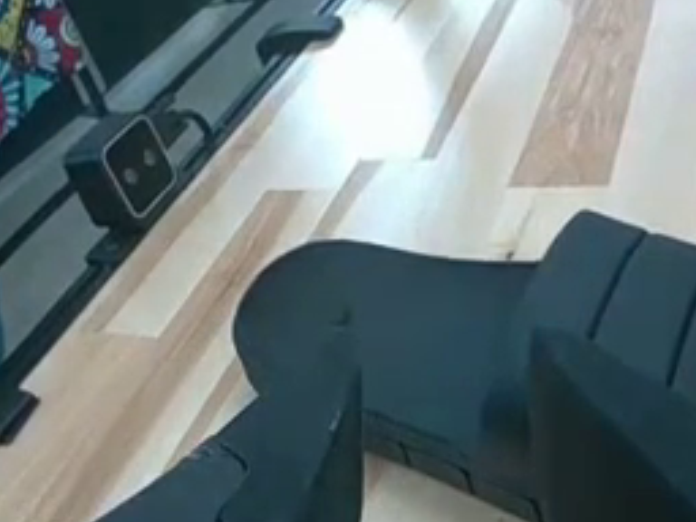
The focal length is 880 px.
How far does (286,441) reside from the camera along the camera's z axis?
7.4 cm

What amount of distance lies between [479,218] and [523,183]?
1.18 inches

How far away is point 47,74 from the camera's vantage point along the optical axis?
8.046 feet

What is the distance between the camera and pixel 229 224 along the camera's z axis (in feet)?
1.479

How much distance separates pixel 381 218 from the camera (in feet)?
1.364

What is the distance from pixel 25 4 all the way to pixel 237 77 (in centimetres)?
200.4

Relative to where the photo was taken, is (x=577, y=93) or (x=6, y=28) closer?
(x=577, y=93)

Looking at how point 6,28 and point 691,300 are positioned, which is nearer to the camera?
point 691,300

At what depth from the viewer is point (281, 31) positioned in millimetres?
634

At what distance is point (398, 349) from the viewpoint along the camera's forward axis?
11.90 inches

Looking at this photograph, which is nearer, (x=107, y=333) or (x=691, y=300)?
(x=691, y=300)

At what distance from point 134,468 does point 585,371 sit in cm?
26.9

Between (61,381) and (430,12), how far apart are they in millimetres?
357

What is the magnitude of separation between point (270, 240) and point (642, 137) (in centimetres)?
18.3

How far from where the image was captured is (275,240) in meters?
0.427

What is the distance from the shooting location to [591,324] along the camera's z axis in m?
0.238

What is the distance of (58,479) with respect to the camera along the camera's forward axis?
0.340 meters

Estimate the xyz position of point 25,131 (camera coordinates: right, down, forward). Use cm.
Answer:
(-87.9, -35.3, 240.2)

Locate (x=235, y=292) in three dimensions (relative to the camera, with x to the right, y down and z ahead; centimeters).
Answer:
(-5.1, 1.4, 40.4)

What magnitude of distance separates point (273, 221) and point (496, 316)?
168 mm

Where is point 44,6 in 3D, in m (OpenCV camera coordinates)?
(-0.838, -0.704, 2.411)

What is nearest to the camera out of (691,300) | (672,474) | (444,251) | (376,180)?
(672,474)

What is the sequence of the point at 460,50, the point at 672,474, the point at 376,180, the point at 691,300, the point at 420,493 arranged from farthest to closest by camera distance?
the point at 460,50
the point at 376,180
the point at 420,493
the point at 691,300
the point at 672,474
